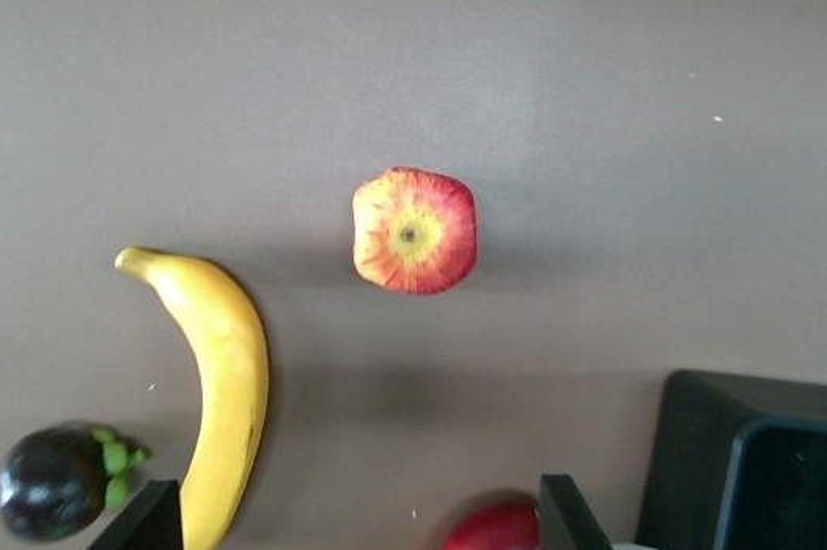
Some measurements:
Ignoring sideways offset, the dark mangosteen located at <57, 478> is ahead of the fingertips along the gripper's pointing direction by 15.9 cm.
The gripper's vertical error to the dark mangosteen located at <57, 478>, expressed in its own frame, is 7.0 cm down.
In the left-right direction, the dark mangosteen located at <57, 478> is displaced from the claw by 17.8 cm left.
